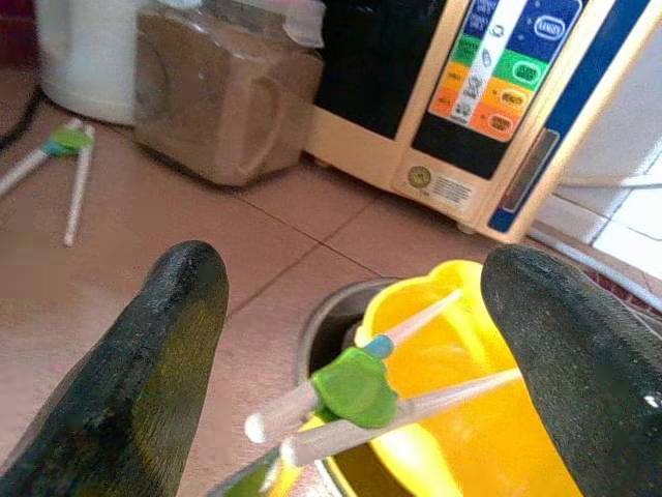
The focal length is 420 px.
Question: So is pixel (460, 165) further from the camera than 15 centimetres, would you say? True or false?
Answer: true

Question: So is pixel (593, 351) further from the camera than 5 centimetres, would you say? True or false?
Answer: true

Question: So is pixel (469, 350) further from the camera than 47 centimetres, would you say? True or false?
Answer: false

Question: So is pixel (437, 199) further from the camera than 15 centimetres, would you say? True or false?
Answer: true

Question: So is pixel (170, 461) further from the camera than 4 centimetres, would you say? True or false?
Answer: true

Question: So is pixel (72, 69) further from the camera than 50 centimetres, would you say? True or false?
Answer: false

